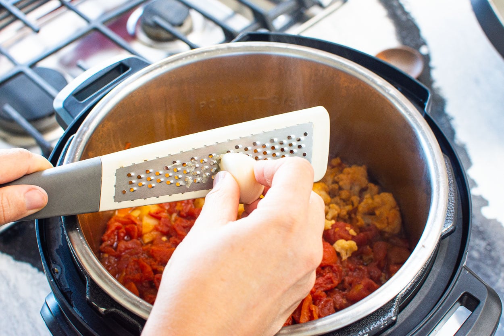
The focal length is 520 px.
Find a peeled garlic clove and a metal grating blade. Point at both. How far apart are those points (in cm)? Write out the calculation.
Peeled garlic clove: pixel (242, 175), depth ≈ 28.6 cm
Metal grating blade: pixel (207, 163), depth ≈ 30.4 cm
Gap across the image ≈ 2.2 cm
Depth gap = 30.4 - 28.6 = 1.8 cm
Distance = √(gap across the image² + depth gap²) = √(2.2² + 1.8²) = 2.8 cm
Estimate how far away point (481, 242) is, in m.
0.395
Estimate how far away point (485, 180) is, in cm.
41.9
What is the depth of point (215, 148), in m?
0.302
